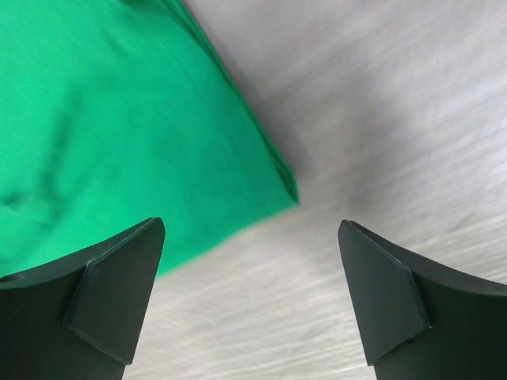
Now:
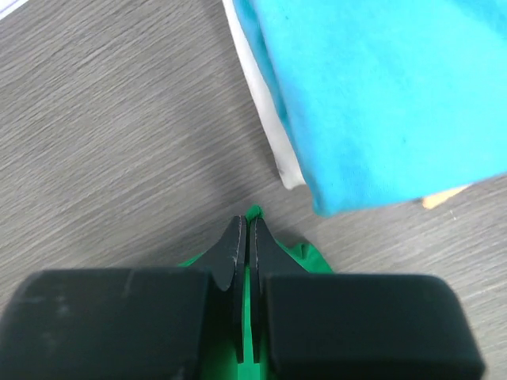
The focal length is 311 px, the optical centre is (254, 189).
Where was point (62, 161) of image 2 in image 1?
out of view
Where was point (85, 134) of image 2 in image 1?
out of view
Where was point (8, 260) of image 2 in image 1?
out of view
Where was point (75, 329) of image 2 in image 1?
on the gripper
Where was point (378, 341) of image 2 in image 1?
on the gripper
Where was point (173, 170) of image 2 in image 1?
out of view
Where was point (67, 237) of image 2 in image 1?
out of view
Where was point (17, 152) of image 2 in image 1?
out of view
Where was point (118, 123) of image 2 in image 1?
out of view
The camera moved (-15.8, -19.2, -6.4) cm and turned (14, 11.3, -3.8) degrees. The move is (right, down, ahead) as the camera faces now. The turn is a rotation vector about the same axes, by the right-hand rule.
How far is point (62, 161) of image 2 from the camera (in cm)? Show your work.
In image 1: out of view, so can't triangulate
Estimated depth ≈ 23.4 cm
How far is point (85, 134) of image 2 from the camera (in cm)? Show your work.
In image 1: out of view, so can't triangulate
Estimated depth ≈ 22.9 cm
